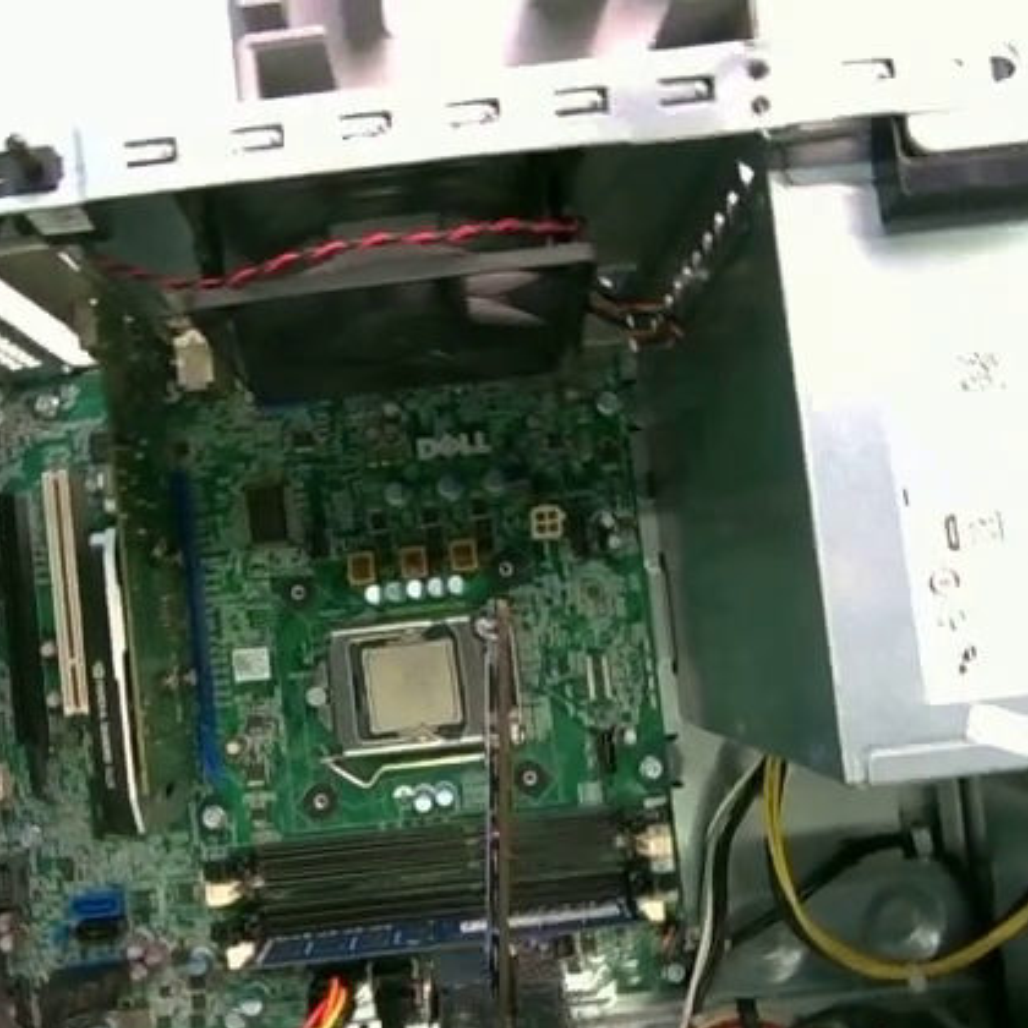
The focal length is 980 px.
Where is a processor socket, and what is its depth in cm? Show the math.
Position in the image: (405, 679)
Edge pixels: (402, 622), (414, 749)
Apparent size = sqrt((414 - 402)^2 + (749 - 622)^2) = 128 px
True size: about 4.5 cm
Distance from the camera = focal length * true size / apparent size = 980 * 4.5 / 128 = 34.5 cm
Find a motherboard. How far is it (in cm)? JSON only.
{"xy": [231, 593], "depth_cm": 35.0}
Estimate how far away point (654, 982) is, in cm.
34.3
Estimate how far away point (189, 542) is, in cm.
34.8
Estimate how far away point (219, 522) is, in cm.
35.1
